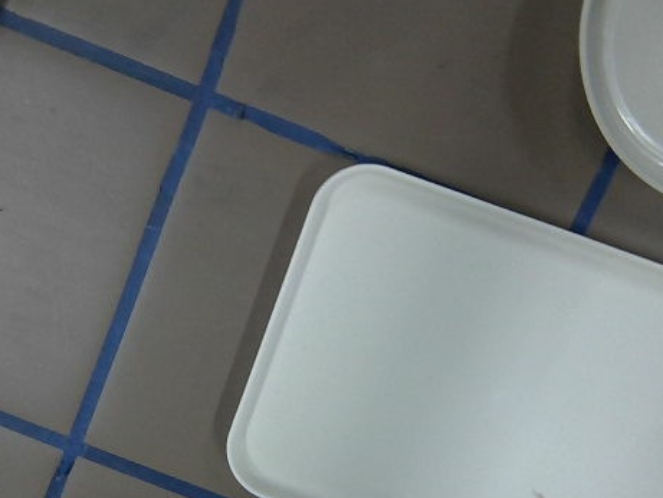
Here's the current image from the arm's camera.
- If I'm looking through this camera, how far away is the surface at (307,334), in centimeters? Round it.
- 41 centimeters
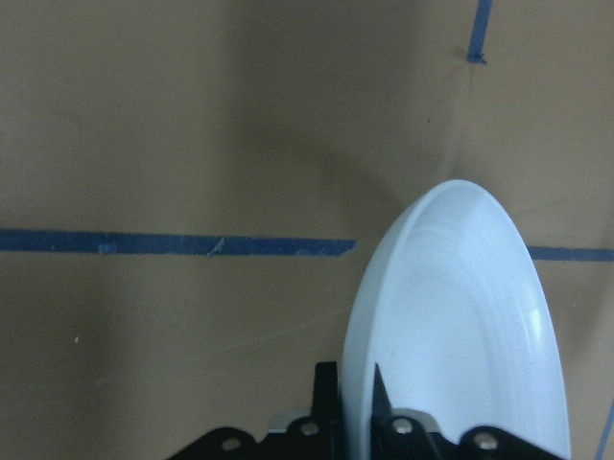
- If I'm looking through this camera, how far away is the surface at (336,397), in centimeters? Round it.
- 13 centimeters
